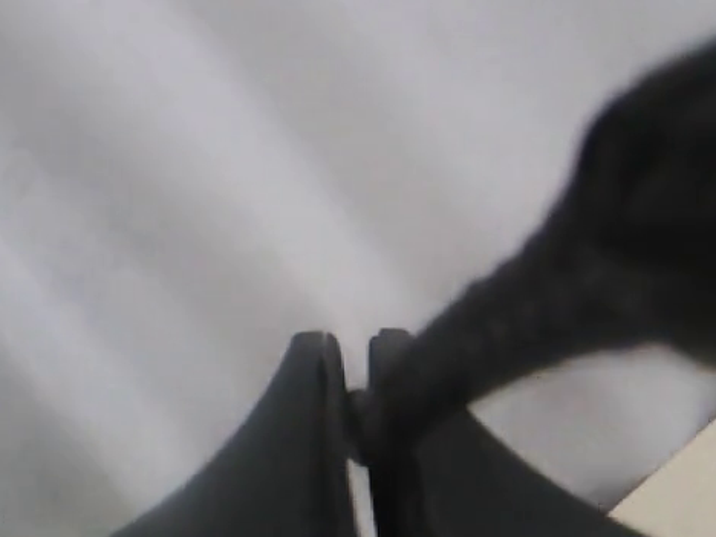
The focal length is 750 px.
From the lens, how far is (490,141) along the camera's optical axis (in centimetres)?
57.3

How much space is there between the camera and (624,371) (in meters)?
0.627

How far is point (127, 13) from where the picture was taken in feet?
1.633

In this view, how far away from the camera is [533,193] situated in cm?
58.6

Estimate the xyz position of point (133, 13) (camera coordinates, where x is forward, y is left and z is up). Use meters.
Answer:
(0.499, 0.151, 0.172)

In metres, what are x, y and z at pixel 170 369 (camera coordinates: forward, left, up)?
(0.527, 0.130, -0.070)

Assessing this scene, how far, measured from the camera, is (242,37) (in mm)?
520

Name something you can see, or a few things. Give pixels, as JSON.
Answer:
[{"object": "braided cord", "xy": [553, 302]}]

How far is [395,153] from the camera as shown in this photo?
55.7 centimetres

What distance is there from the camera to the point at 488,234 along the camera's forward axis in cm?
58.2

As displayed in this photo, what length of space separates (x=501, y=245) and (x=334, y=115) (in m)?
0.165

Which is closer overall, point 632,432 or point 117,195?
point 117,195

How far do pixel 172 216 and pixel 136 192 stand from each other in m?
0.029

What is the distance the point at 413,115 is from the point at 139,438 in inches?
11.77

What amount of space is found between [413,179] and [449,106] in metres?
0.062

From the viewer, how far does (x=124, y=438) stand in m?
0.514

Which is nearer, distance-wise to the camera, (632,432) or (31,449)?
(31,449)
